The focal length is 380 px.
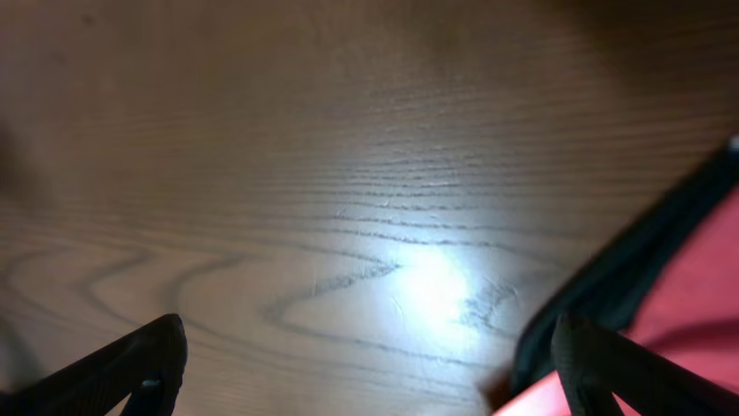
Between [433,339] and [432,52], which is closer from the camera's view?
[432,52]

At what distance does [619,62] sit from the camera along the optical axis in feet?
0.519

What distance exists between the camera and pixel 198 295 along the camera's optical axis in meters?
0.282

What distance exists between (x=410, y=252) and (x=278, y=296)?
0.101m

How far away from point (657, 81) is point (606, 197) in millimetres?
53

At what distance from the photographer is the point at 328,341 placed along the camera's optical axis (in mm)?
255

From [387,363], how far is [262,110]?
178 mm

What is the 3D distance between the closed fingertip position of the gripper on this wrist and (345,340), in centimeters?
16.5

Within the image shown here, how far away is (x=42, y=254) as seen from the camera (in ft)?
1.081

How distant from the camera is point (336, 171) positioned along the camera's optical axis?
0.215 m

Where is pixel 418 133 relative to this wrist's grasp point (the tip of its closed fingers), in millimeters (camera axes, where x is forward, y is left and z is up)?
(99, -27, 73)

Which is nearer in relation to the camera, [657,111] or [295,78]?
[657,111]

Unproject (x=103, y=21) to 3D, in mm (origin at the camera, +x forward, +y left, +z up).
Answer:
(234, 166, 117)

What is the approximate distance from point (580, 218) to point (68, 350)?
45.6 cm

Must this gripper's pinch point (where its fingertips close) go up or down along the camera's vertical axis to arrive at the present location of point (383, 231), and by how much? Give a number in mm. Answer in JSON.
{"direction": "up", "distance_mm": 20}

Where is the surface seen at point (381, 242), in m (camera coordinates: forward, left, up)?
(0.220, -0.009, -0.021)

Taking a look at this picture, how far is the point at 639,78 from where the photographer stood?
15.8cm

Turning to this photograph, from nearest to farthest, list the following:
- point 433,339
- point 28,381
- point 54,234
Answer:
point 433,339, point 54,234, point 28,381

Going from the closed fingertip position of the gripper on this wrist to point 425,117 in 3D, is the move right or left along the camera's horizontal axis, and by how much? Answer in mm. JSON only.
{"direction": "right", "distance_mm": 30}

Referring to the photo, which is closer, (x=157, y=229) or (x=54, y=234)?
(x=157, y=229)

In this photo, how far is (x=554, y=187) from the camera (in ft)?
0.595

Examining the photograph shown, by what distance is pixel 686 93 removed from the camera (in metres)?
0.154

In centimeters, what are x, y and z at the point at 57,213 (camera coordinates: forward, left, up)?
(30.5, 25.4, -0.6)

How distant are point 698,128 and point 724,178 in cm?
2.3

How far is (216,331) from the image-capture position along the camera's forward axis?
0.944ft

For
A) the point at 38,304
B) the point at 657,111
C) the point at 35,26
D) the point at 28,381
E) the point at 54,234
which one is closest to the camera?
the point at 657,111

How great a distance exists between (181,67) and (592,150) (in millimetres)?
231
